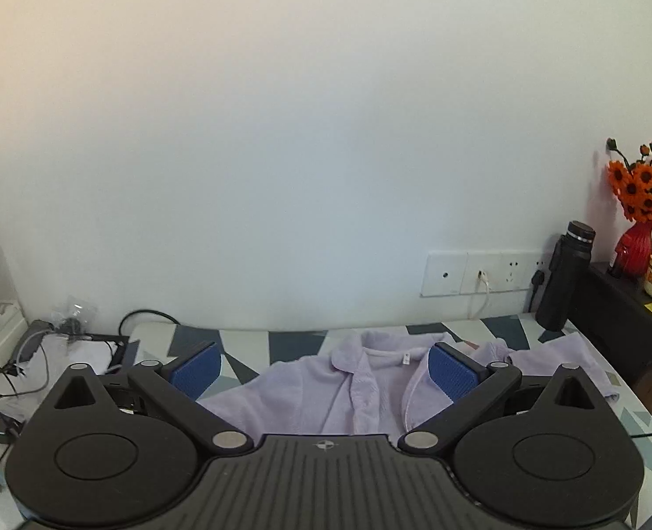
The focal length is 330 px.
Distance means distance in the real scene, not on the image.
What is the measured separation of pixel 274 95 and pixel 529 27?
0.47m

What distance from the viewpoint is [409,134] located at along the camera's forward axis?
46.4cm

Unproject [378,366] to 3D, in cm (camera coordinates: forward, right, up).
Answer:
(50.9, 8.4, -16.2)

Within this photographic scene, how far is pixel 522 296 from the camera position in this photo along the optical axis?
24.64 inches

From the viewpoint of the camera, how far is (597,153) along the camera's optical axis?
0.49m

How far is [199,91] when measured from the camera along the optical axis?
15.82 inches

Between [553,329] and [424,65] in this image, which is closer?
[424,65]

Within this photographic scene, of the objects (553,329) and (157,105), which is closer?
(157,105)

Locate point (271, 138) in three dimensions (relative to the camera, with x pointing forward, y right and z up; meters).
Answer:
(0.452, -0.080, 0.184)

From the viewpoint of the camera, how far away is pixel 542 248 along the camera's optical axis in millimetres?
582

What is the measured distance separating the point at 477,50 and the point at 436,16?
0.282 ft

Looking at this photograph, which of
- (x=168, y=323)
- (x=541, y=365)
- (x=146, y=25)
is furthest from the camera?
(x=168, y=323)

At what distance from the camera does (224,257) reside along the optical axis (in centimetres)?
51.4

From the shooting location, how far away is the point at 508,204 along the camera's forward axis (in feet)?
1.75

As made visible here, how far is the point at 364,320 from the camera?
0.60 m

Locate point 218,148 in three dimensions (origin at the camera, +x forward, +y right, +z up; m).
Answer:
(0.443, -0.157, 0.170)

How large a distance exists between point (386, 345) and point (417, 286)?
122 mm

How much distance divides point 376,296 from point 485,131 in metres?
0.34

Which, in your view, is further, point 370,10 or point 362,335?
point 362,335

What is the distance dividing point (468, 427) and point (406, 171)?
18.63 inches

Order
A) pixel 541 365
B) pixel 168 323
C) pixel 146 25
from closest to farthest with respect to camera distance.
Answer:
pixel 146 25
pixel 541 365
pixel 168 323

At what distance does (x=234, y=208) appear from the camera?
0.49 meters

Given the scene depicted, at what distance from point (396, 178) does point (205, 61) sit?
340 mm
